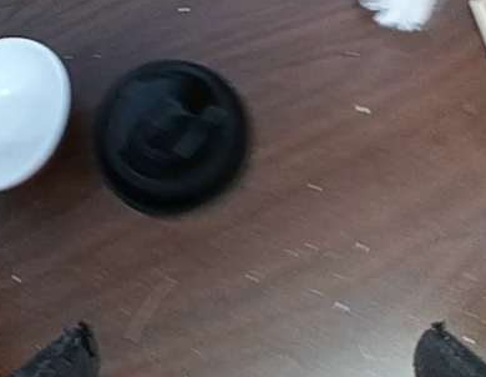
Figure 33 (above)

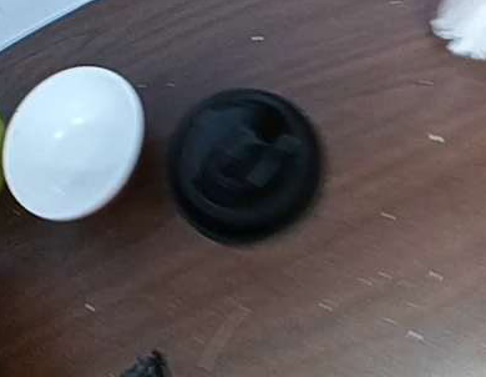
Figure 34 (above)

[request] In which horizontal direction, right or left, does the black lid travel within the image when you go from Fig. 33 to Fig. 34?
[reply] right
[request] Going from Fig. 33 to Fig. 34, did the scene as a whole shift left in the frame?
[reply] no
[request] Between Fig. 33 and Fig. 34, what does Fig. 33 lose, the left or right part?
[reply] left
